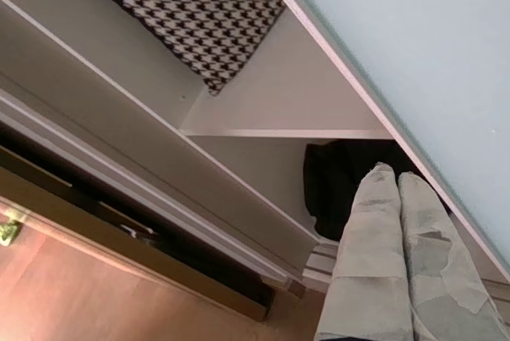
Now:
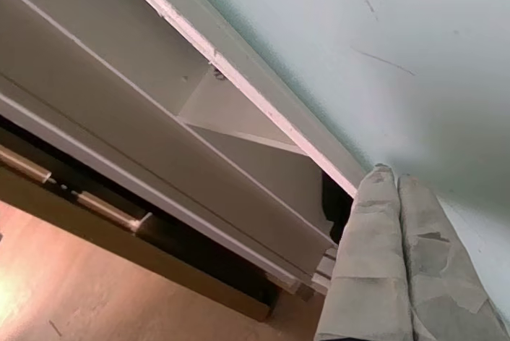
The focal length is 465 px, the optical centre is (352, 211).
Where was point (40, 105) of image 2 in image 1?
[70, 123]
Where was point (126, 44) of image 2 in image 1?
[136, 72]
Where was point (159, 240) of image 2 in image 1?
[165, 247]
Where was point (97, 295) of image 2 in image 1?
[98, 328]
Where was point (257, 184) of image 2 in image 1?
[248, 187]
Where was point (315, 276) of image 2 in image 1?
[306, 271]
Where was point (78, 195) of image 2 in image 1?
[96, 204]
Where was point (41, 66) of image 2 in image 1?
[70, 92]
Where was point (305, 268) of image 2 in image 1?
[296, 264]
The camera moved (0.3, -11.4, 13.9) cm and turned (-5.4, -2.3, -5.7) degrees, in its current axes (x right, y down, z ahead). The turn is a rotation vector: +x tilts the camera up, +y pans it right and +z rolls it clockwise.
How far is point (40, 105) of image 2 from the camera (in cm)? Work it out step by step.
Same point in image 1: (70, 123)
Lens distortion: small
Corrected for the turn = (70, 123) rotated by (5.4, 2.3, 5.7) degrees = (100, 52)
Parallax in x = 100 − 40 = 60 px
Pixels from centre = 100 − 352 = -252 px
Depth = (focal length × move right − pixels from centre × move ahead) / parallax = (465 × 0.3 − (-252) × 13.9) / 60 = (139.5 − (-3502.8)) / 60 = 3642.3 / 60 = 60.7 cm
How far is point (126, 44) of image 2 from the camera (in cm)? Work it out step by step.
Same point in image 1: (136, 72)
Lens distortion: small
Corrected for the turn = (136, 72) rotated by (5.4, 2.3, 5.7) degrees = (168, 5)
Parallax in x = 168 − 126 = 42 px
Pixels from centre = 168 − 352 = -184 px
Depth = (focal length × move right − pixels from centre × move ahead) / parallax = (465 × 0.3 − (-184) × 13.9) / 42 = (139.5 − (-2557.6)) / 42 = 2697.1 / 42 = 64.2 cm
